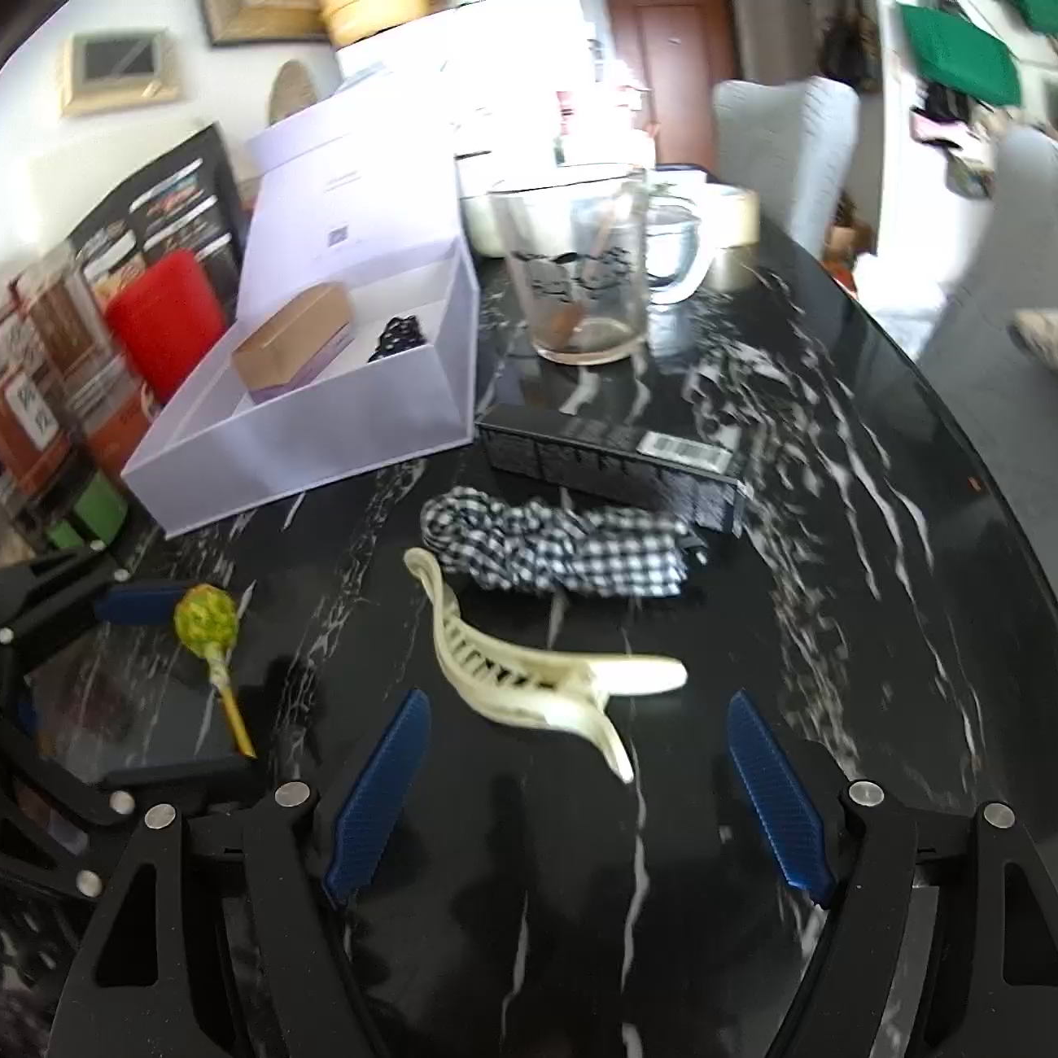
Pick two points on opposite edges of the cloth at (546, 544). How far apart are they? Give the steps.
True size ≈ 9.7 cm
Edge pixels: (420, 533), (704, 559)
Size in the image = √((704 - 420)² + (559 - 533)²) = 285 px
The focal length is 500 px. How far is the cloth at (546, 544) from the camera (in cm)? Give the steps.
Distance = focal length × true size / size in the image = 500 × 9.7 / 285 = 17.0 cm
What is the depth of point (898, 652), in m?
0.14
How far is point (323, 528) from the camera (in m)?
0.22
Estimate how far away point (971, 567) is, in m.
0.16
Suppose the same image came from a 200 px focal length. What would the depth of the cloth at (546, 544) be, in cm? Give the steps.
Distance = focal length × true size / size in the image = 200 × 9.7 / 285 = 6.8 cm
